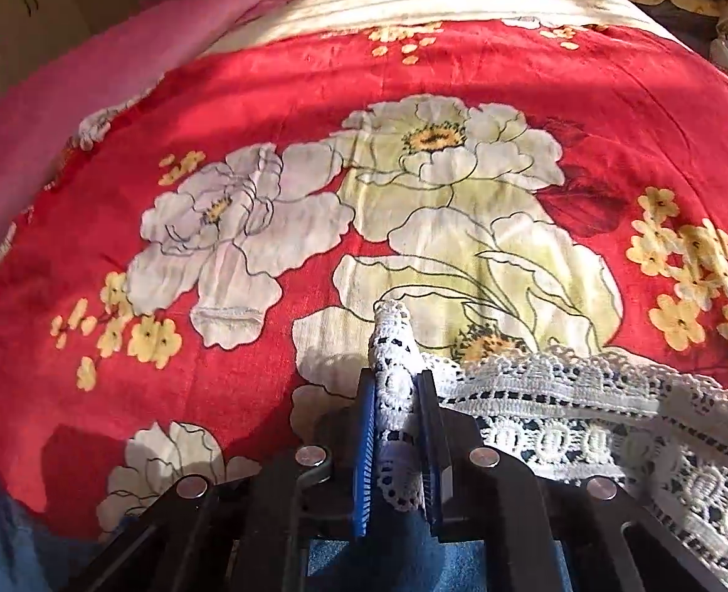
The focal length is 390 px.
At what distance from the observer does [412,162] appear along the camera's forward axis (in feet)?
0.758

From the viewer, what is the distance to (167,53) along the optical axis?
514 millimetres

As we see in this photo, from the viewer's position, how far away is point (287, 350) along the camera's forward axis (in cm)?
18.0

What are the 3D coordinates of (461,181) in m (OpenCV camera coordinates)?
(0.057, -0.067, 0.215)

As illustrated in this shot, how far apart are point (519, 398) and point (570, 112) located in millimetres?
231

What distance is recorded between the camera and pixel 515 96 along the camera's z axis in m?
0.257

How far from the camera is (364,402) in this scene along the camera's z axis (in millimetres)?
103

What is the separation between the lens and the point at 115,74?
45.9cm

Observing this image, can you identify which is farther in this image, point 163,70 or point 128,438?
point 163,70

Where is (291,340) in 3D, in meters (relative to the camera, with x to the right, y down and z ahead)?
(-0.035, 0.021, 0.182)

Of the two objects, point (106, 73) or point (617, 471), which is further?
point (106, 73)

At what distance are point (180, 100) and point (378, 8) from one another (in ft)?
1.100

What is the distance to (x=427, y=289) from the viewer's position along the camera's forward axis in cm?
18.1

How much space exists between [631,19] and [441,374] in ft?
2.143

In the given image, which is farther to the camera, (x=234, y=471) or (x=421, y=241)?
(x=421, y=241)

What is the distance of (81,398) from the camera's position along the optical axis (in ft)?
0.636

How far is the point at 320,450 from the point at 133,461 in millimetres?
146

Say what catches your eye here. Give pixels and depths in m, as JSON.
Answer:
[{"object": "red flowered blanket", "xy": [618, 124], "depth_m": 0.218}]
